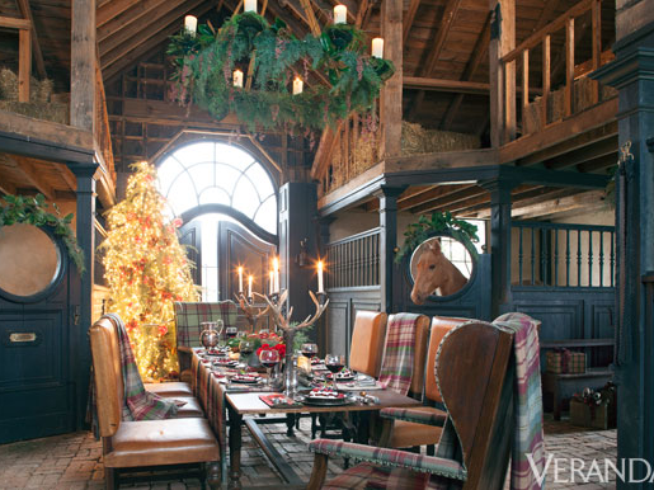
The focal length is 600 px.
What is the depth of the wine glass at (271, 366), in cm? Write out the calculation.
Edge pixels: (260, 349), (276, 378)
True size ≈ 17.0 cm
Apparent size = √((276 - 260)² + (378 - 349)²) = 33 px
Distance = focal length · true size / apparent size = 600 · 17.0 / 33 = 309.1 cm
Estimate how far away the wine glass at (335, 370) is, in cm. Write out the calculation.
Edge pixels: (331, 355), (337, 389)
True size ≈ 18.6 cm
Apparent size = √((337 - 331)² + (389 - 355)²) = 35 px
Distance = focal length · true size / apparent size = 600 · 18.6 / 35 = 318.9 cm
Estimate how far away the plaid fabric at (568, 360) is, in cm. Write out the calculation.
Edge pixels: (545, 361), (586, 361)
True size ≈ 41.7 cm
Apparent size = 586 - 545 = 41 px
Distance = focal length · true size / apparent size = 600 · 41.7 / 41 = 610.2 cm
